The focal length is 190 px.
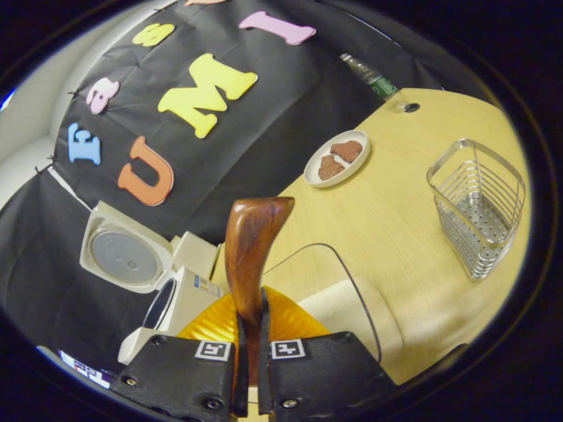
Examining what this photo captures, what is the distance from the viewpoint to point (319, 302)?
0.762 ft

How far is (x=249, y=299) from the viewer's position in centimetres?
8.6

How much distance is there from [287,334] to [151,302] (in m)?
0.967

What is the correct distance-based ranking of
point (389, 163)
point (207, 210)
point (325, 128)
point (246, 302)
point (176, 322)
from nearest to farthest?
point (246, 302)
point (176, 322)
point (389, 163)
point (325, 128)
point (207, 210)

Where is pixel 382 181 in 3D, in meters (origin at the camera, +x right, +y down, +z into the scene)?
(0.191, -0.062, 0.310)

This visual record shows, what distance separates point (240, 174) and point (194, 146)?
8.74 inches

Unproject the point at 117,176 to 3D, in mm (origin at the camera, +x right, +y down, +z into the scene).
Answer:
(-759, -199, 615)

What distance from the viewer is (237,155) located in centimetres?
64.0

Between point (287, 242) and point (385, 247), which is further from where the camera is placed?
point (287, 242)

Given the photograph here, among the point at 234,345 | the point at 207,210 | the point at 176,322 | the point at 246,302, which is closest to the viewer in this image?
the point at 234,345

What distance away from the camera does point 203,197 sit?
0.709 meters

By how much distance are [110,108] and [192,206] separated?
2.375 feet

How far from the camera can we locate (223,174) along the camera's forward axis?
0.672 metres

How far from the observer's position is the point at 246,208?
7.6cm

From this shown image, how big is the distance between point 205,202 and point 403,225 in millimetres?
695

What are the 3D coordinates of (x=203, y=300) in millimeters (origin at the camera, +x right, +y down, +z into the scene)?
(-132, 185, 279)

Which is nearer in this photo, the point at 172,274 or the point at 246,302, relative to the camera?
the point at 246,302

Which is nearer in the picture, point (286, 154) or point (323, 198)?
point (323, 198)

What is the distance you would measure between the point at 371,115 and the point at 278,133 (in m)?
0.348

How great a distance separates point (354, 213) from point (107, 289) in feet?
3.425

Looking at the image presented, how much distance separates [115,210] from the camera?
10.00 inches

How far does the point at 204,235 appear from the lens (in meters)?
0.789

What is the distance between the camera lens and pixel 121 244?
0.905 ft
